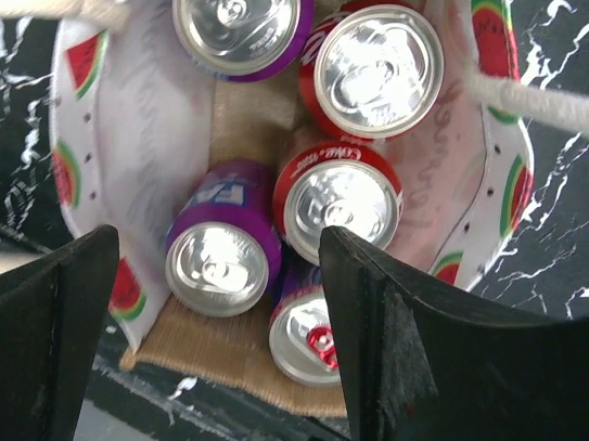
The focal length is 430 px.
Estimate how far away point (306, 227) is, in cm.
20.5
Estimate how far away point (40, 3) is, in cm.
14.5
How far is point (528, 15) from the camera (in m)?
0.267
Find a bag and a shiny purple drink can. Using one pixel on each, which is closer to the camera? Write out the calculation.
Bag: at (141, 121), depth ~ 23.2 cm
Shiny purple drink can: at (301, 335), depth ~ 20.5 cm
Comparison: 20.5 < 23.2
Closer: shiny purple drink can
